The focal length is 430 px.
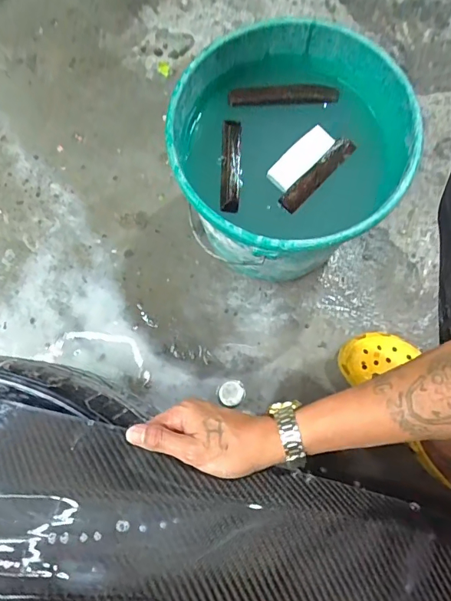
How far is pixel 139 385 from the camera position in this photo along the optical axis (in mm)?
674

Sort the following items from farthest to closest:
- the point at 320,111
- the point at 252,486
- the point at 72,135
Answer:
the point at 72,135, the point at 320,111, the point at 252,486

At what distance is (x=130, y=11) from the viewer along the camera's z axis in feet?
2.597

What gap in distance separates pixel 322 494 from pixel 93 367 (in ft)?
1.394

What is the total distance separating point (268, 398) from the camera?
0.660 metres

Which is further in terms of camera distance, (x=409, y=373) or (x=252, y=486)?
(x=252, y=486)

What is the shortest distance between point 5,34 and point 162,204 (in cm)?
46.1

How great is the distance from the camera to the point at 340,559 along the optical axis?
1.199 ft

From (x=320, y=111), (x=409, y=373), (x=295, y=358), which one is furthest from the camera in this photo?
(x=295, y=358)

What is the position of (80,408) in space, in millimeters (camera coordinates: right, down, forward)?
(-144, 107, 427)

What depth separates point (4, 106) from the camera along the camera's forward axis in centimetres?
76.4

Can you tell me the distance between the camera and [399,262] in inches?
27.53

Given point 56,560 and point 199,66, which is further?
point 199,66

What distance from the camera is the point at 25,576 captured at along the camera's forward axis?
340mm

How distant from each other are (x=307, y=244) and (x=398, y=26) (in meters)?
0.636

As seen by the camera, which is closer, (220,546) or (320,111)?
(220,546)

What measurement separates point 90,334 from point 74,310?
4.8 cm

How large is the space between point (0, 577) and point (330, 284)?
55.6 centimetres

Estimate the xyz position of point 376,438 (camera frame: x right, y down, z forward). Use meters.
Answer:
(0.124, 0.114, 0.354)

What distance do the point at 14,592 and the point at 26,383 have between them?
0.180 m

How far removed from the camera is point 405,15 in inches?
32.32

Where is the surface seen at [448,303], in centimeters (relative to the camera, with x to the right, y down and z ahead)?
(20.2, 0.2, 39.1)

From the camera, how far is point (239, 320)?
690 mm
